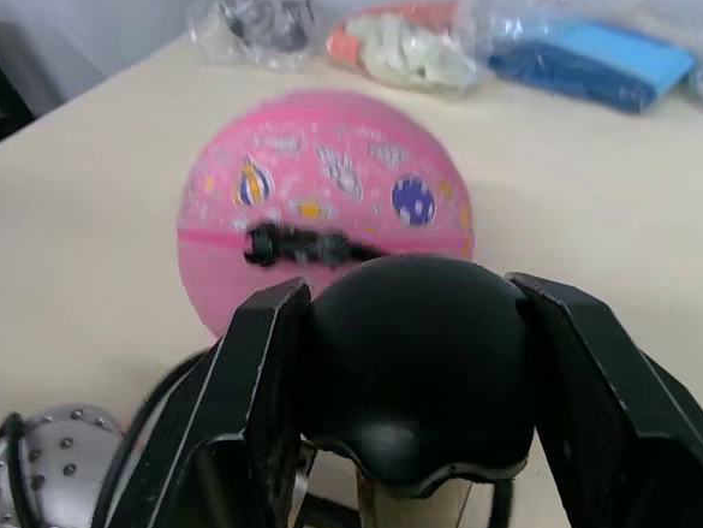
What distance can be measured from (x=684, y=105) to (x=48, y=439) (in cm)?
59.9

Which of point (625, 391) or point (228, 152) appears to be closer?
point (625, 391)

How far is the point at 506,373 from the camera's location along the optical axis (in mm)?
74

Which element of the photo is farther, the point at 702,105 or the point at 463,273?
the point at 702,105

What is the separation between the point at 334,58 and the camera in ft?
2.062

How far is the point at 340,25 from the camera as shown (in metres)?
0.630

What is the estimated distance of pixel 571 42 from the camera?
0.500m

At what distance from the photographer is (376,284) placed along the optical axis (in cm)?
8.8

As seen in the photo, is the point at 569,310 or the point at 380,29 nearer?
the point at 569,310

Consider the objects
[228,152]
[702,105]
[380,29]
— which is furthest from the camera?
[380,29]

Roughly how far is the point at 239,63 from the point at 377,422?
28.89 inches

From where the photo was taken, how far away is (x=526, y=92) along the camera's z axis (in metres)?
0.533

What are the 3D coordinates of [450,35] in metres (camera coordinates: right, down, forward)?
(0.115, -0.265, 0.540)

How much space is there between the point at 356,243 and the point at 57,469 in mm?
171

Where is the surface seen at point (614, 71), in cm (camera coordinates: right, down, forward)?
(26.9, -19.7, 46.9)

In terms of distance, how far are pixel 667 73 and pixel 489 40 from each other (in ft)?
0.609

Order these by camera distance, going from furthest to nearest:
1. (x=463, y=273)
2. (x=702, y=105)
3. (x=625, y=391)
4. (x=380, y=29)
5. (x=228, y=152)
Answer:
(x=380, y=29) → (x=702, y=105) → (x=228, y=152) → (x=463, y=273) → (x=625, y=391)

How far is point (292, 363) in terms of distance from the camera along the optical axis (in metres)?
0.081

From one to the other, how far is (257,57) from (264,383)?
2.262 feet

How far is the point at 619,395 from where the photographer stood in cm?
5.9

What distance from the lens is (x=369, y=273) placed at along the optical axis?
92mm

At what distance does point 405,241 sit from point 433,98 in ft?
1.227

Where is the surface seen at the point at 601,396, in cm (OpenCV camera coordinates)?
(3.4, 1.8, 6.2)
